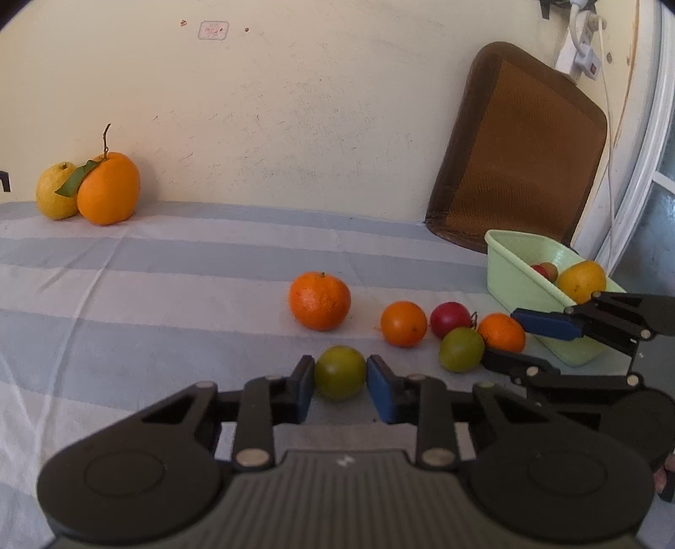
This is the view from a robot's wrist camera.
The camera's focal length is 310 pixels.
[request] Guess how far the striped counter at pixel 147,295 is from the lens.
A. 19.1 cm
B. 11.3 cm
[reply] A. 19.1 cm
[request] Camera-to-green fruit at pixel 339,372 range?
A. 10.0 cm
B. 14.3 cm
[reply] B. 14.3 cm
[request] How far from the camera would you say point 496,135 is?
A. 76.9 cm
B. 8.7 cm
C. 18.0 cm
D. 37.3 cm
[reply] D. 37.3 cm
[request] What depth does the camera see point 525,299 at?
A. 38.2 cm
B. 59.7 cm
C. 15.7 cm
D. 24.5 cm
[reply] D. 24.5 cm
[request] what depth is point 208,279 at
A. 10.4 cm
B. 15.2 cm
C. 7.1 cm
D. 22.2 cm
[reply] D. 22.2 cm
